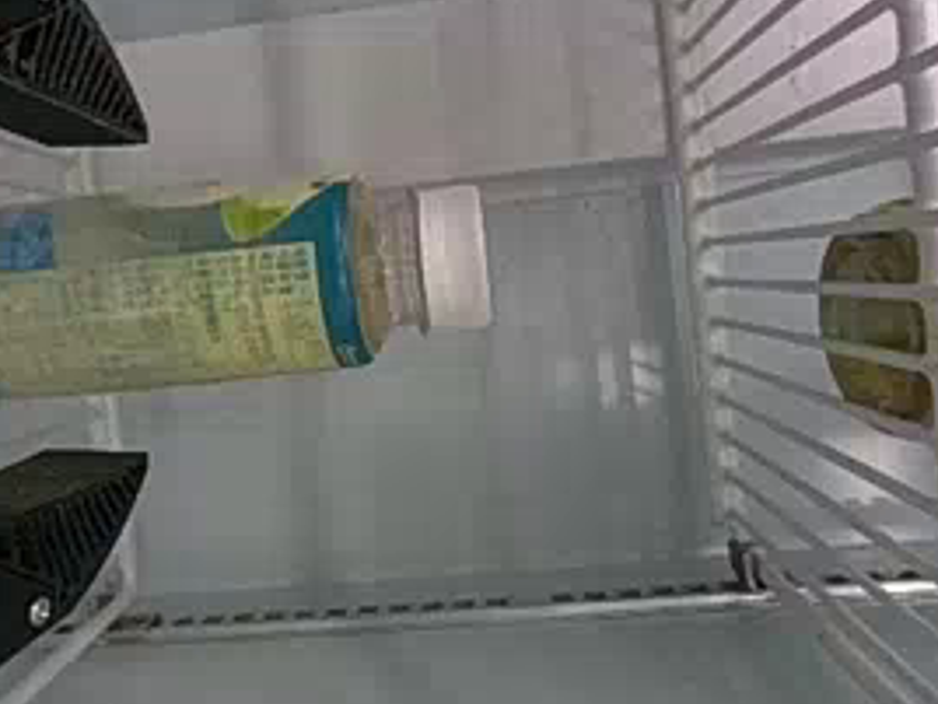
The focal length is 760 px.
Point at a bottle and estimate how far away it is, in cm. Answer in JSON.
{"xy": [201, 285], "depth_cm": 19.4}
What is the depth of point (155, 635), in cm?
33.2
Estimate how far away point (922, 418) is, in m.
0.186
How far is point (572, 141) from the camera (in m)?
0.342
